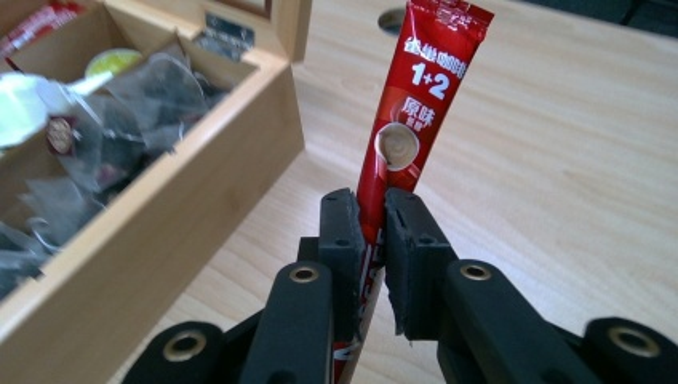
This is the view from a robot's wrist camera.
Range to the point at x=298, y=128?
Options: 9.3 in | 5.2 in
9.3 in
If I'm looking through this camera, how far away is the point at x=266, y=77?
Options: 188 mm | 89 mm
188 mm
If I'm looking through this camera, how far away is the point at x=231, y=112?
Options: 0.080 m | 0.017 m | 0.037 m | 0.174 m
0.174 m
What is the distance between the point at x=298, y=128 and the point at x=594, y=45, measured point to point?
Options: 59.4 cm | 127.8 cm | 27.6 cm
27.6 cm
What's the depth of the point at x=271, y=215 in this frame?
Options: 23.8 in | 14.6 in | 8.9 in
8.9 in
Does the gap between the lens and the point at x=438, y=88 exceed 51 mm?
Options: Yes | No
Yes
